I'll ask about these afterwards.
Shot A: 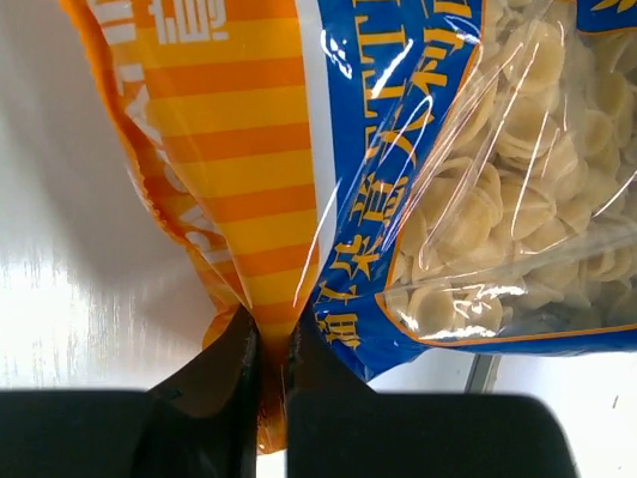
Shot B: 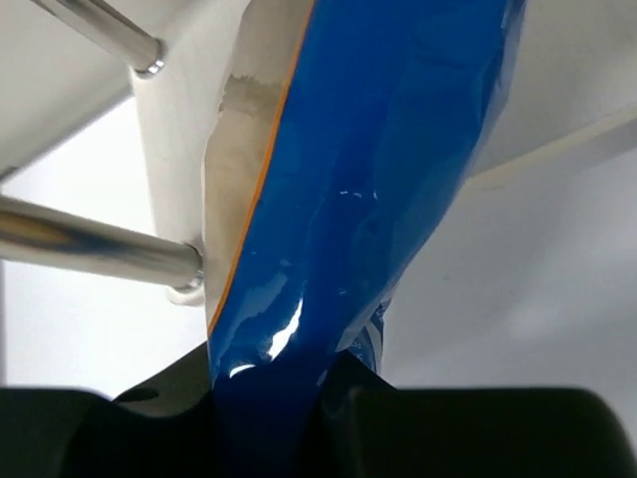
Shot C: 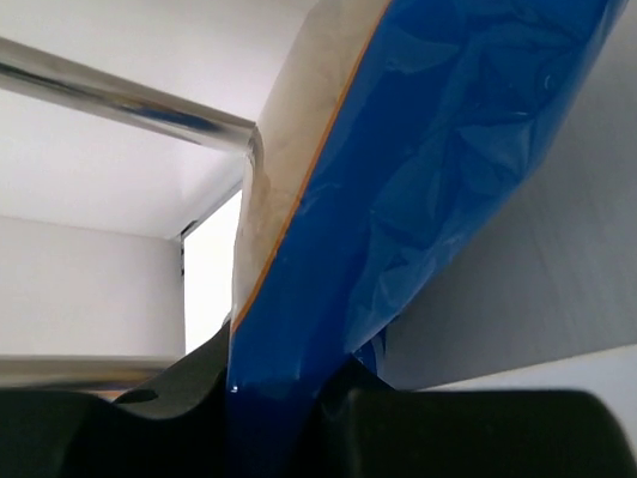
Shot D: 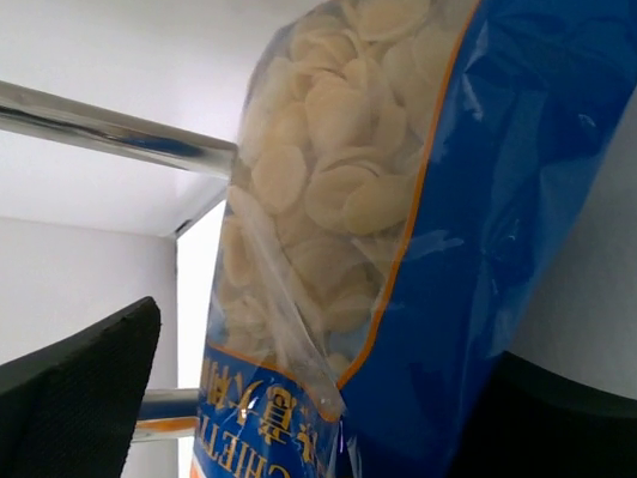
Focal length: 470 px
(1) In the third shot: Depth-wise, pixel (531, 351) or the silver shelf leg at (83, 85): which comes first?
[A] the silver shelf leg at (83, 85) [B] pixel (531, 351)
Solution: B
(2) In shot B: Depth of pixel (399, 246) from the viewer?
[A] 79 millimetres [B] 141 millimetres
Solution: A
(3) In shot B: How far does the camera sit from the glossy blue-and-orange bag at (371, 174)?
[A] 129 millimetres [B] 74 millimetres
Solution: B
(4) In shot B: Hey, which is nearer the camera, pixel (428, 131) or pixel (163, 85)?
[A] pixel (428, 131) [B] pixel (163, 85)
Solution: A
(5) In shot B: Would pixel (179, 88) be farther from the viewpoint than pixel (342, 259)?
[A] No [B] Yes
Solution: B
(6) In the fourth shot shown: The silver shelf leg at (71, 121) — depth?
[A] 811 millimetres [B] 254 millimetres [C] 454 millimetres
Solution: B
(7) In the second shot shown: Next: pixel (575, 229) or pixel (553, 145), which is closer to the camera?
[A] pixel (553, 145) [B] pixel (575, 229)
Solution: A
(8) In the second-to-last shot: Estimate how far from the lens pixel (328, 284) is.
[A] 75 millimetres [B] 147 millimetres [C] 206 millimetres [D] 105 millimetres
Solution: A
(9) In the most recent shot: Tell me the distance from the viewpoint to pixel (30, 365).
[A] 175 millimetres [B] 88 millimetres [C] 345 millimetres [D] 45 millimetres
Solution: B
